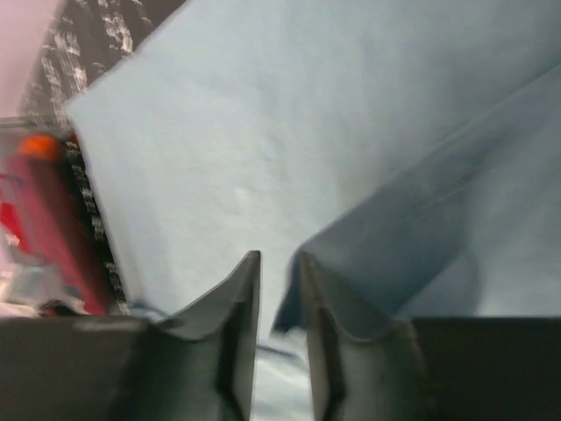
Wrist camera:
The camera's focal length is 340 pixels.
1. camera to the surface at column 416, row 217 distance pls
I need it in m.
about 0.162 m
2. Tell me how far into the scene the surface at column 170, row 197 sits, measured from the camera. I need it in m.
about 0.342 m
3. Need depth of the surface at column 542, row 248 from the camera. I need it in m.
about 0.133 m
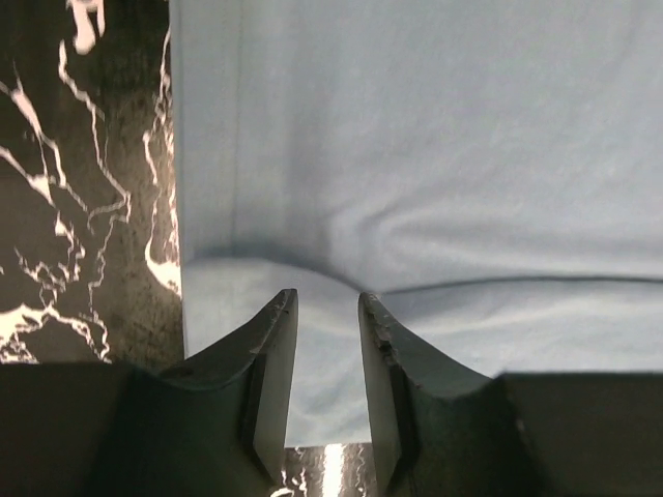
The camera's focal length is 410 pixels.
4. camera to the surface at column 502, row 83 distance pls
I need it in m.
about 0.183 m
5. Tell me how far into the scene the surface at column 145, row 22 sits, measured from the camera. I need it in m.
about 0.160 m
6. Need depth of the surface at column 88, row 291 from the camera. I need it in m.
about 0.195 m
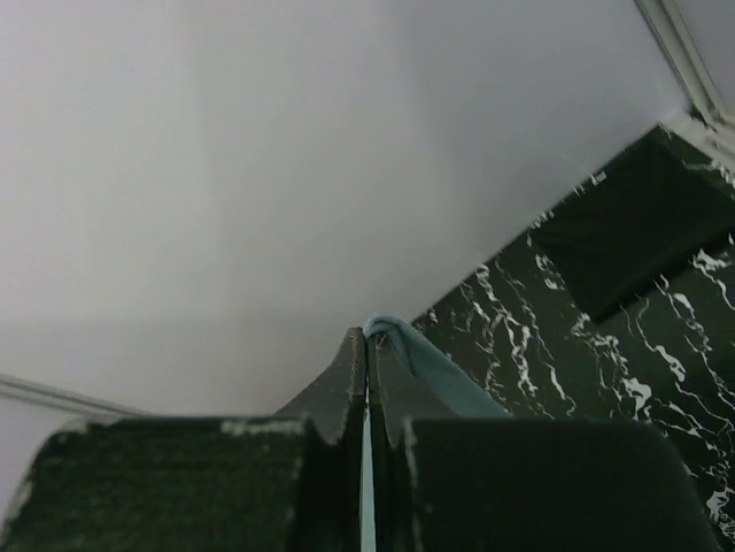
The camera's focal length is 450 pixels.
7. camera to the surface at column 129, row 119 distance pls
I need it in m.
about 0.579 m
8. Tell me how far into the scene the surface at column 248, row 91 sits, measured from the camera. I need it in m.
about 0.582 m
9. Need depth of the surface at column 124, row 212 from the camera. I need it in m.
about 0.667 m
